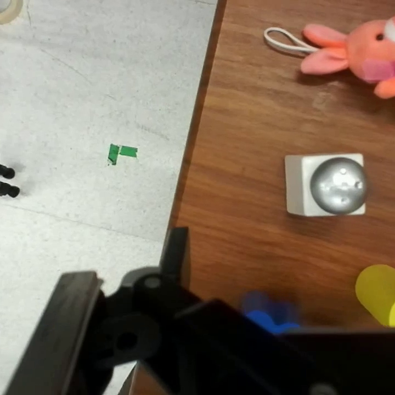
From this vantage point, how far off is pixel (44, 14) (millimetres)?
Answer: 1079
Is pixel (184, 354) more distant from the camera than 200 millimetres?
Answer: No.
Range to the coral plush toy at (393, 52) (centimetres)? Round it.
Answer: 21
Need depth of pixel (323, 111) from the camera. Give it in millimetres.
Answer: 246
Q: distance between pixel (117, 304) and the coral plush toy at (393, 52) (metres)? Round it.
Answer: 0.19
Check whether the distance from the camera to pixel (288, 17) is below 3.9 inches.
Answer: No.
